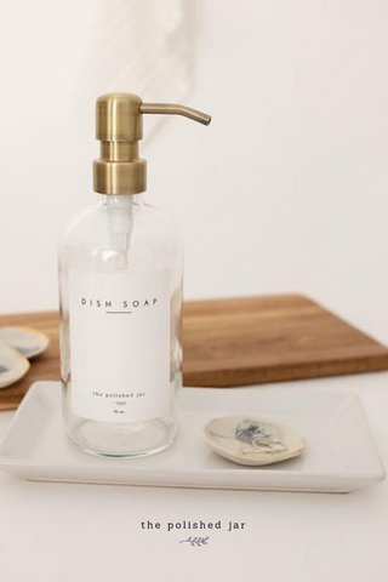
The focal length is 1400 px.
camera to the bottle neck distance pls
No need to be exact.
Answer: 85 cm
camera to the brass pump head distance pls
No need to be exact.
Answer: 82 cm
camera to the clear glass bottle at (121, 297) distance pls
No need to be exact.
Answer: 84 cm
